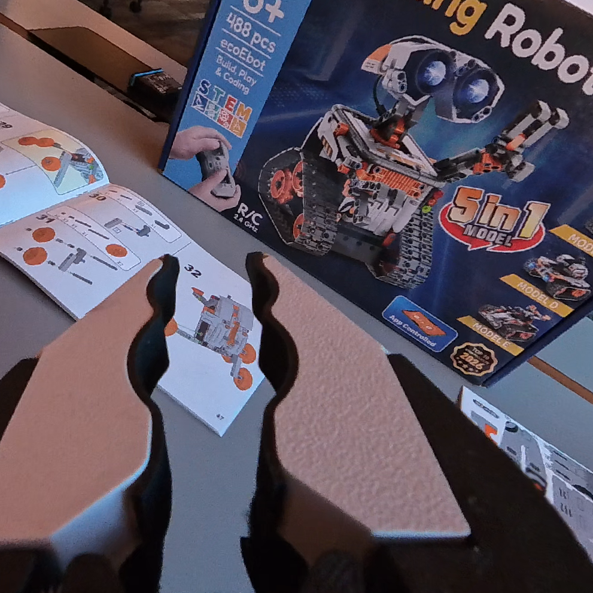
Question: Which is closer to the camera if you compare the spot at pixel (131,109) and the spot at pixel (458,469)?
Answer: The spot at pixel (458,469) is closer to the camera.

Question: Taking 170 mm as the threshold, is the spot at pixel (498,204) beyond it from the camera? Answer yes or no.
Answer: yes

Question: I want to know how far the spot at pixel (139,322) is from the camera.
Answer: About 99 mm.

